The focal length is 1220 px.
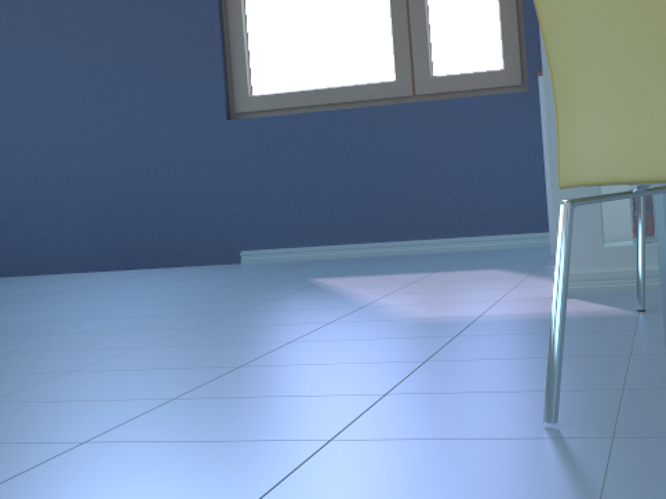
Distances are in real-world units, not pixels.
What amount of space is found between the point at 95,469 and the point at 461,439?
50 cm

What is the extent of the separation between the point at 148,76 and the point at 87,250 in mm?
951

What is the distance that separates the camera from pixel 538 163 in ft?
18.5

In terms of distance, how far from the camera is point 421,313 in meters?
3.26

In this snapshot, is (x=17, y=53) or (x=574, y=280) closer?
(x=574, y=280)

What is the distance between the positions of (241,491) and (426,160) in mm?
4371

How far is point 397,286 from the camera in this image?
415cm

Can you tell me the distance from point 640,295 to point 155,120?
11.9 ft

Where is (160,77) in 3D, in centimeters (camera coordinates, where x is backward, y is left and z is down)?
(-609, 87, -86)

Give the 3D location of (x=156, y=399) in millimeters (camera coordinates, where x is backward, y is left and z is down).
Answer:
(-2197, 318, 269)

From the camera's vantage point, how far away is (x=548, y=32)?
5.58ft

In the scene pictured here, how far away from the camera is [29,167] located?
6313 millimetres

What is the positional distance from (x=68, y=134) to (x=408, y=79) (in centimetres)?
179

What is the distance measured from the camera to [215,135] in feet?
19.8

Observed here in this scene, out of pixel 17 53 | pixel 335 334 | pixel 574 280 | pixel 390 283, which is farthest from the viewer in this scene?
pixel 17 53

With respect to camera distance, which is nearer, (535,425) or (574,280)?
(535,425)

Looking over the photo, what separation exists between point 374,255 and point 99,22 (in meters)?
1.84

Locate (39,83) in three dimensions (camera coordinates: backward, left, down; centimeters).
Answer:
(-626, 152, -86)

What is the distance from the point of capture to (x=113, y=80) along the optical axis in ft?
20.2

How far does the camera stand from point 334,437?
1.77 m

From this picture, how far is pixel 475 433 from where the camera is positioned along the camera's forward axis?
172 centimetres

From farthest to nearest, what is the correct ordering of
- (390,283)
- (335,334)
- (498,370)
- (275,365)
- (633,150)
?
(390,283) → (335,334) → (275,365) → (498,370) → (633,150)

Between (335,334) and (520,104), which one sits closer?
(335,334)
